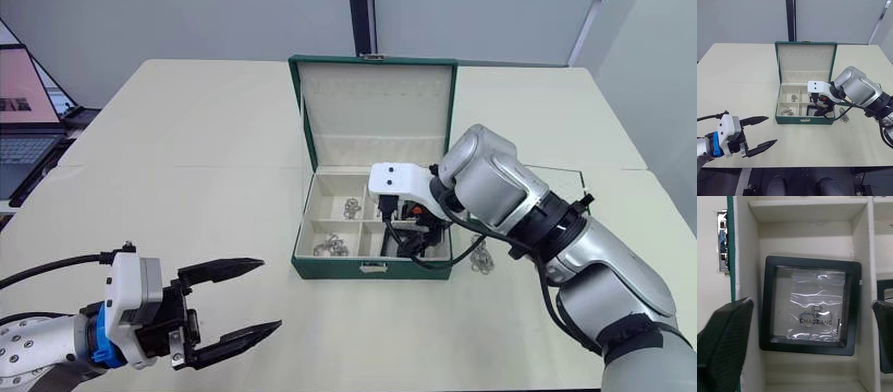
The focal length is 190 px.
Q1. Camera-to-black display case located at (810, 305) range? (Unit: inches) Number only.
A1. 5.7

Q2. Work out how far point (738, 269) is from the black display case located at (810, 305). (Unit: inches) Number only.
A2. 2.6

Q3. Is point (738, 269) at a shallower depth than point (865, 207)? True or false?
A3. true

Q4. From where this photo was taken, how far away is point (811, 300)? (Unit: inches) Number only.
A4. 5.7

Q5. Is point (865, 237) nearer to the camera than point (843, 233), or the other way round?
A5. point (865, 237)

